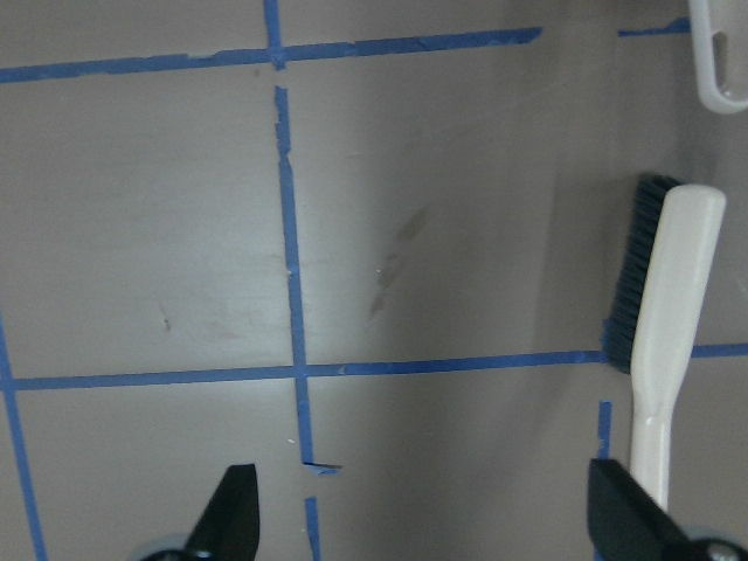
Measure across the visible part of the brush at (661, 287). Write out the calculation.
Physical size: about 19.2 cm
Opposite edges: (631, 445), (681, 184)
Apparent size = sqrt((681 - 631)^2 + (445 - 184)^2) = 266 px
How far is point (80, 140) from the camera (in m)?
0.398
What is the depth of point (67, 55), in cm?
38.3
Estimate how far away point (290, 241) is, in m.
0.413
